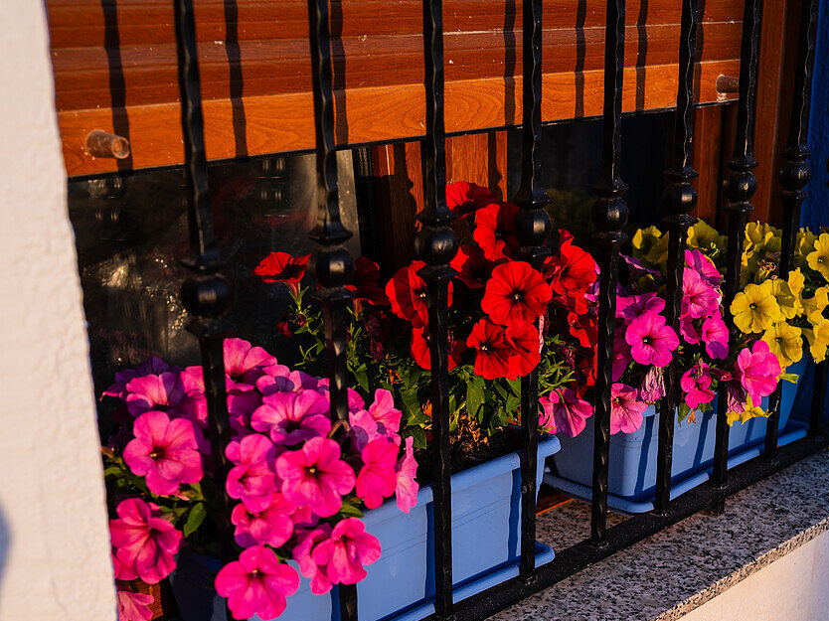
Question: Give me the depth of the blue planter box seen at (x=376, y=591). Measure in m.
Answer: 1.40 meters

Question: Determine the distance from the granite window sill seen at (x=587, y=602) to the magenta flower seen at (x=255, y=583). Measure in m.
Answer: 0.45 meters

Question: What distance separates the blue planter box seen at (x=376, y=591) from pixel (x=568, y=62)? Measure in m.
Answer: 0.59 meters

Question: I'd like to know which is nearer the camera: the granite window sill seen at (x=587, y=602) or the magenta flower seen at (x=255, y=583).
Answer: the magenta flower

Question: Distance, pixel (x=246, y=17) to pixel (x=635, y=380)? Measure in m.
Answer: 0.59 meters

